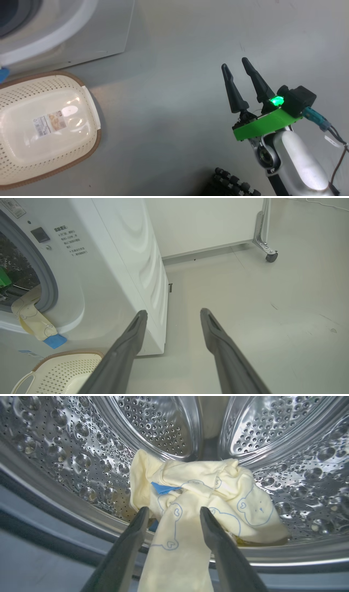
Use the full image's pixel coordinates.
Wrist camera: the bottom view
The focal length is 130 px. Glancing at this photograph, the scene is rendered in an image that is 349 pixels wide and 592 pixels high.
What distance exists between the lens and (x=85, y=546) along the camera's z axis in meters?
0.125

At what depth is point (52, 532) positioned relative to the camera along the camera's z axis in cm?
11.2

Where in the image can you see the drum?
(67, 450)

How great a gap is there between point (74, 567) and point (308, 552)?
202 mm

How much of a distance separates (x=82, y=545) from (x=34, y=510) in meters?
0.049

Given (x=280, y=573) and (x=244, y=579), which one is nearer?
(x=244, y=579)

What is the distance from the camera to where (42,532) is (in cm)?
10.5

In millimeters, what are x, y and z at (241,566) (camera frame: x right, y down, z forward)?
(31, 34, 60)

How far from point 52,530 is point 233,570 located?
143 mm

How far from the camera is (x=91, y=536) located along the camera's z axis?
0.134 meters

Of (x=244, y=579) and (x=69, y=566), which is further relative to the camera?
(x=69, y=566)

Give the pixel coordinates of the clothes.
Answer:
(206,486)

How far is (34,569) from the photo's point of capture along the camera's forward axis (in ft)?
0.292

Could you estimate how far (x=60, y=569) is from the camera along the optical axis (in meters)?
0.101

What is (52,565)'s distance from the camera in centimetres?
9.9

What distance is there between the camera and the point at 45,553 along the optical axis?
100mm

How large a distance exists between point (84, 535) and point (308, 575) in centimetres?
20.3

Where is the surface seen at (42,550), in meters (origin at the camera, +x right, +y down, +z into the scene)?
(-0.103, 0.047, 0.099)
